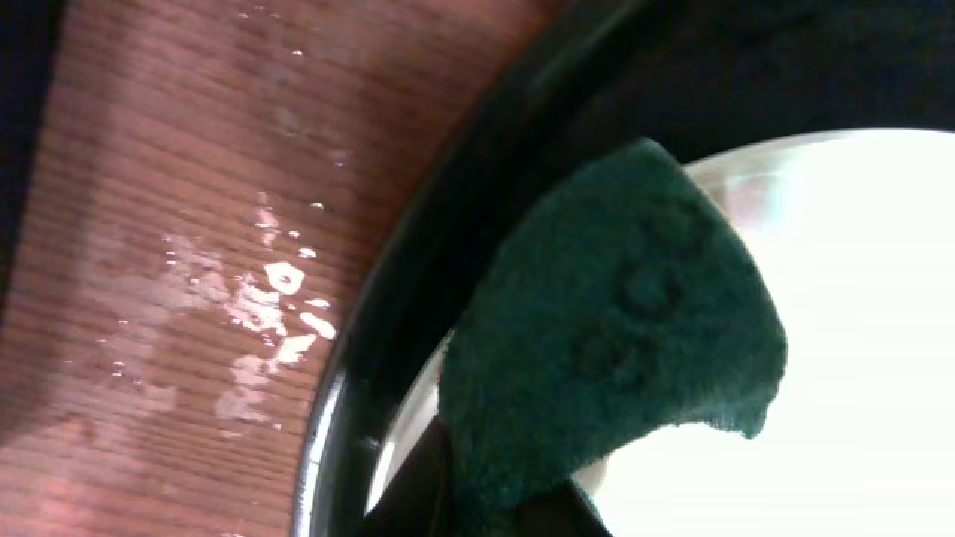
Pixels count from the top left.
Would the gripper have to move left or right to meet the teal sponge @ (612, 328)?
Answer: Looks like right.
Up or down, going by the wrist camera, to point the end effector at the teal sponge @ (612, 328)?
Answer: Needs to go up.
What's the range from the camera to the teal sponge @ (612, 328)? A rough figure will do.
Answer: I'd estimate 0.08 meters.
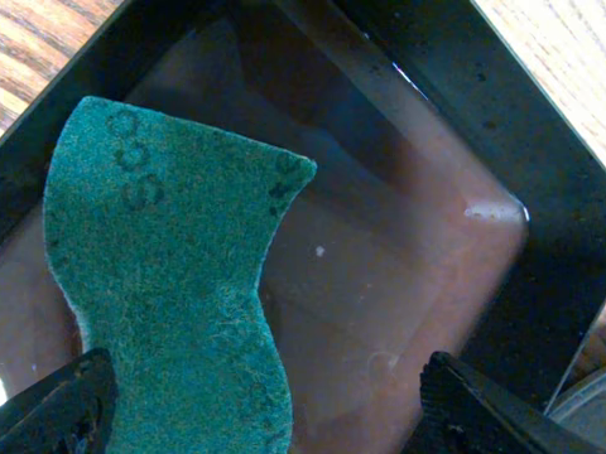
Would the gripper have to move left or right to meet the rectangular tray @ (570, 227)?
Answer: Looks like right.
Up or down, going by the wrist camera, to point the end effector at the teal sponge @ (166, 264)?
Answer: Needs to go up.
What's the range from the camera to the teal sponge @ (166, 264)? A rough figure will do.
Answer: I'd estimate 0.11 meters.
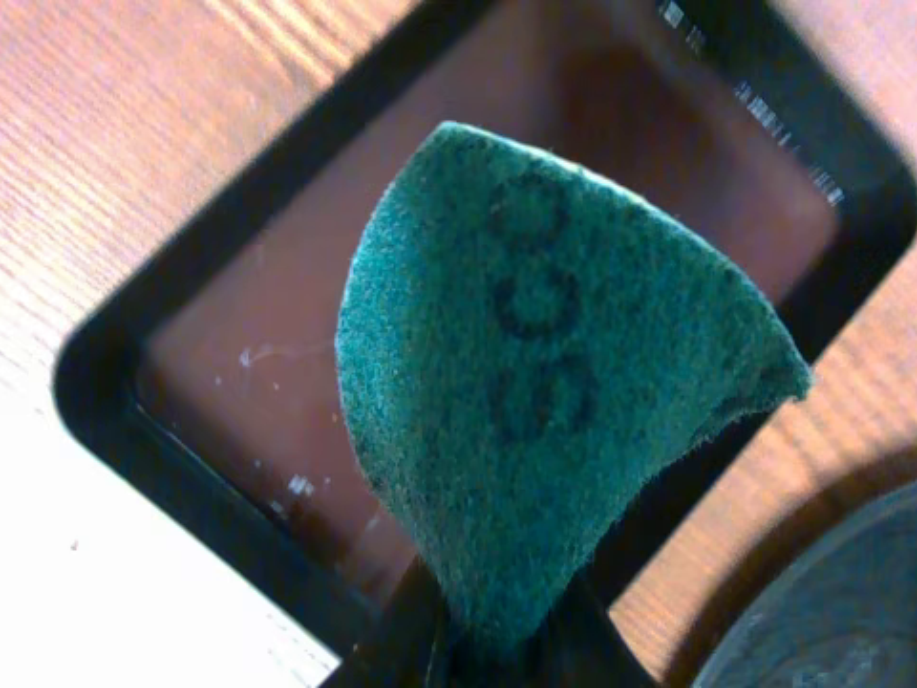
Would the gripper have to move left or right to meet the dark rectangular tray @ (127, 383)?
Answer: Looks like left.
Up or down, going by the wrist camera, to point the end effector at the teal sponge @ (543, 383)?
Answer: Needs to go up.
What's the range from the camera to the teal sponge @ (543, 383)? A rough figure will do.
Answer: I'd estimate 0.07 meters.
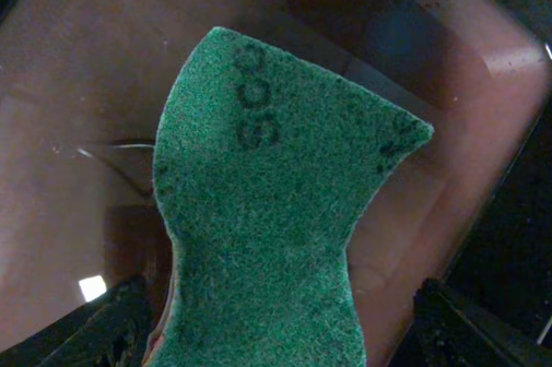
Would the gripper have to move left or right to meet the small dark rectangular tray @ (30, 170)?
Answer: Looks like left.
Up or down, going by the wrist camera, to point the end effector at the small dark rectangular tray @ (30, 170)?
Answer: Needs to go up.
What's the range from the camera to the small dark rectangular tray @ (30, 170)? A rough figure will do.
Answer: I'd estimate 0.11 meters.
